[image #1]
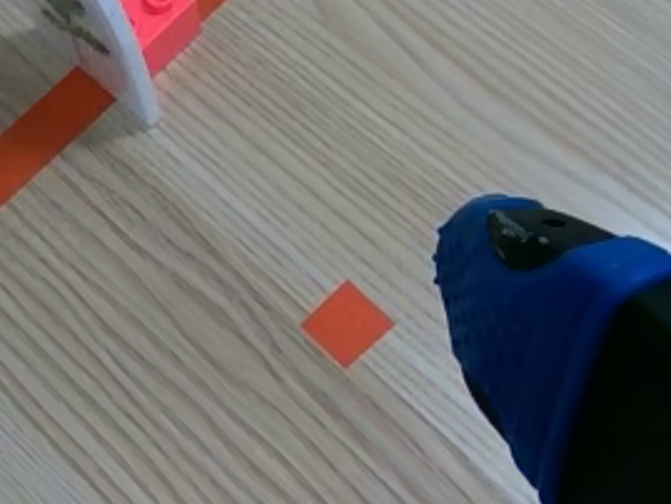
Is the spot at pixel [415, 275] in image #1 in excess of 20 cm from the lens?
yep
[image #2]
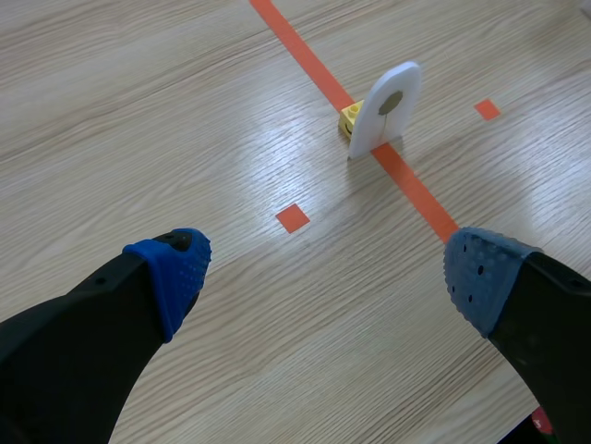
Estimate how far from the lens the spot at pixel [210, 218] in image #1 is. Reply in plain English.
30.5 cm from the camera.
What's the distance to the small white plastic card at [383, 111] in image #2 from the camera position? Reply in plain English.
Roughly 27.0 cm.
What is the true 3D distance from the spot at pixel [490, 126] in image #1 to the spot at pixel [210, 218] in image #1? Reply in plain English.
The distance is about 9.3 cm.
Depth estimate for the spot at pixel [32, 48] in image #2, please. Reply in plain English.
Maybe 34.3 cm.
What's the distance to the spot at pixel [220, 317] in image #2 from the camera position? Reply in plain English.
Roughly 26.6 cm from the viewpoint.
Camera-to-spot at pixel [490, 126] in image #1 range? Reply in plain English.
31.7 cm.
